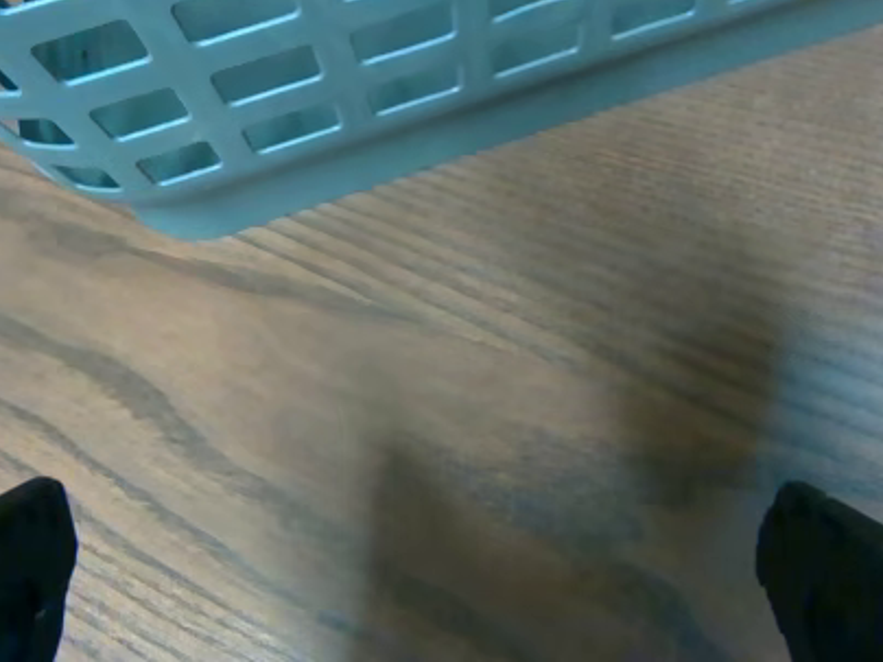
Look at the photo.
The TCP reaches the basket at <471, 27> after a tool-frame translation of 15 mm right, 49 mm up and 115 mm forward.
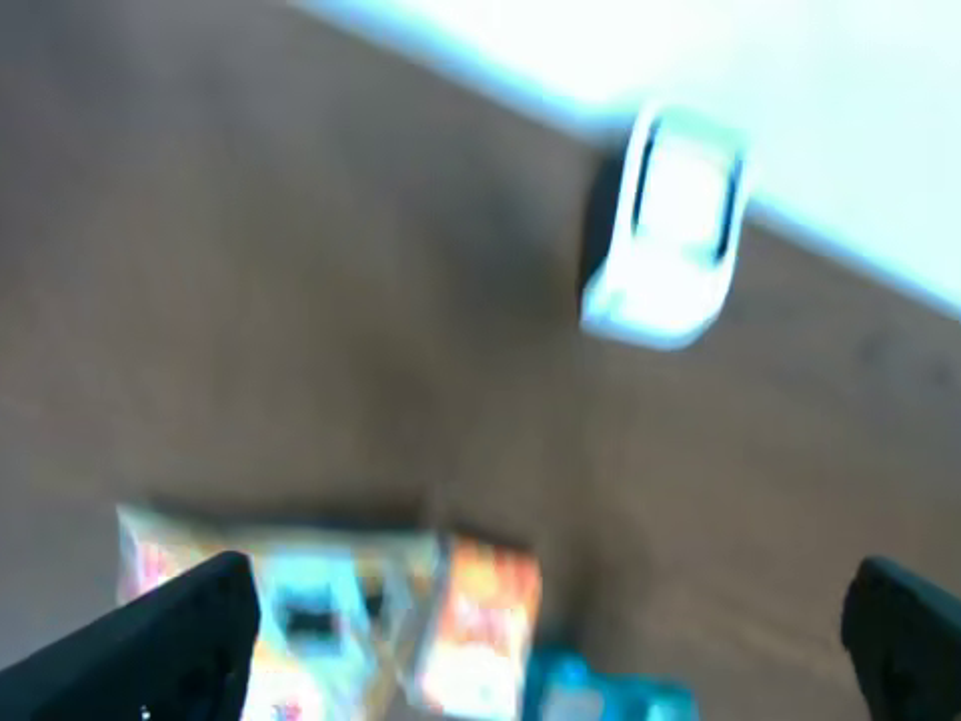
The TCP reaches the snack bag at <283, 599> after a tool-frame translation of 112 mm left, 139 mm down and 131 mm forward.
